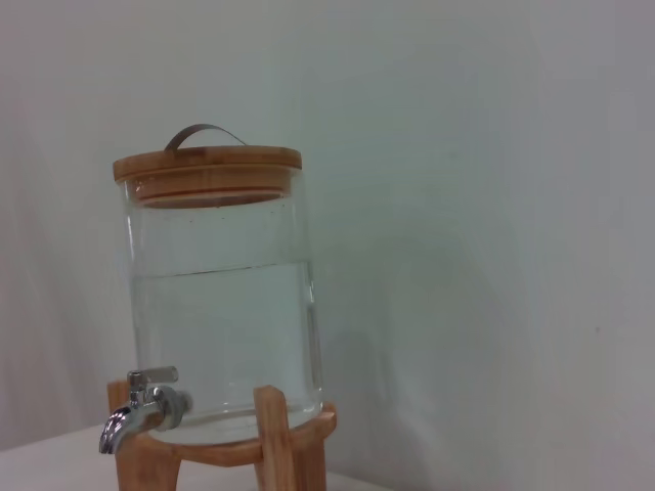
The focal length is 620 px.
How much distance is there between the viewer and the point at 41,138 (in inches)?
41.72

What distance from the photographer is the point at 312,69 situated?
0.633 metres

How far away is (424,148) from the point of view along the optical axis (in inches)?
21.63

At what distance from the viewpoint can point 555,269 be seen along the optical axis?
47.9 cm

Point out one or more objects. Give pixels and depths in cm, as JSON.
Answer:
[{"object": "wooden lid", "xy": [207, 169], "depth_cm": 44.6}, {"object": "faucet", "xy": [138, 412], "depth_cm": 45.2}, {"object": "jar", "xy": [220, 308], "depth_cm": 45.7}]

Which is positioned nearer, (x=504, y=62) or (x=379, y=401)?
(x=504, y=62)

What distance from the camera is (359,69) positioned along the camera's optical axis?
0.591 metres

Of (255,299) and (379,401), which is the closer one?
(255,299)

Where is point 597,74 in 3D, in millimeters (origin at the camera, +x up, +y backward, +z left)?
(123, -443, -186)

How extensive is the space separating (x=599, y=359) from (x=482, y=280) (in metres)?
0.108

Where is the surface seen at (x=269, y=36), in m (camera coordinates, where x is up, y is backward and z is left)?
(0.228, -0.671, 0.070)

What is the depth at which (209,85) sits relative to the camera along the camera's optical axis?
0.740 metres

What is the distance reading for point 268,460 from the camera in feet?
1.454

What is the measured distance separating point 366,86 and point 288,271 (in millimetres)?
213

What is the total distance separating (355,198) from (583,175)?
22.3cm

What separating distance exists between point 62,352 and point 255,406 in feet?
2.480

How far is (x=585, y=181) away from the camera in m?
0.456
